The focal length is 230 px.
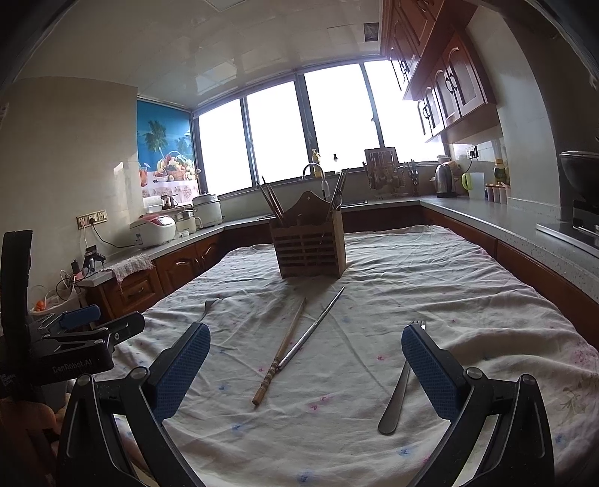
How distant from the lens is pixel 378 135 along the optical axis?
6.164ft

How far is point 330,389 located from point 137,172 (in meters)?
2.05

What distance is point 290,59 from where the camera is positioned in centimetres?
161.4

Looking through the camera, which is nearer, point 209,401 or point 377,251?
point 209,401

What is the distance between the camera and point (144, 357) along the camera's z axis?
26.6 centimetres

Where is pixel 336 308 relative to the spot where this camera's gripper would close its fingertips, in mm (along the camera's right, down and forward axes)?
(50, 44, 226)

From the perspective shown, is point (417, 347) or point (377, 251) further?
point (377, 251)

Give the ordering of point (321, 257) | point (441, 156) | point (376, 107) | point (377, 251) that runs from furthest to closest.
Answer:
1. point (376, 107)
2. point (441, 156)
3. point (377, 251)
4. point (321, 257)

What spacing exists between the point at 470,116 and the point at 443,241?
0.88m

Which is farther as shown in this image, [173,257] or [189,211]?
[189,211]

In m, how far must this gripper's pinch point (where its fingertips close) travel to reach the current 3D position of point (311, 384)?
0.12

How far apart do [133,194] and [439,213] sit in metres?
2.08

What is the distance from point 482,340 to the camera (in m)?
0.18

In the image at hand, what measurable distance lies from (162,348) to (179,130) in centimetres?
261.0

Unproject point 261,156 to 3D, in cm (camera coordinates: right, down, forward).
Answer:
(-45.9, -106.9, 225.1)

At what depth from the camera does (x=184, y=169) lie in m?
2.16

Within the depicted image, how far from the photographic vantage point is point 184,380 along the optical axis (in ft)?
0.25

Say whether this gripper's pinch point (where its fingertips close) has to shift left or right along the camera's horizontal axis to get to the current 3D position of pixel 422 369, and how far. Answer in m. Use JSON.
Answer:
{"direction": "right", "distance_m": 0.050}

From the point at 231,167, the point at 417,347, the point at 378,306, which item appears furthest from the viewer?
the point at 231,167

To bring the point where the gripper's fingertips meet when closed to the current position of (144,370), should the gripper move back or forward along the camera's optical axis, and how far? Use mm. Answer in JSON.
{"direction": "back", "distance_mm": 68}

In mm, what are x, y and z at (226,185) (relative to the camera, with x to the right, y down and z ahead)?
(-886, -809, 2426)

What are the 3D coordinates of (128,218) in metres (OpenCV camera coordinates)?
(-1.346, -0.294, 1.367)

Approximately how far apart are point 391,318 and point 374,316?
2.6cm

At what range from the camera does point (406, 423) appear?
5.37 inches

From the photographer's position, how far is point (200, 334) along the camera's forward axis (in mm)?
96

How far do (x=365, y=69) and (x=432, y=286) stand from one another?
2.38m

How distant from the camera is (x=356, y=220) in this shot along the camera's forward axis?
145.3 cm
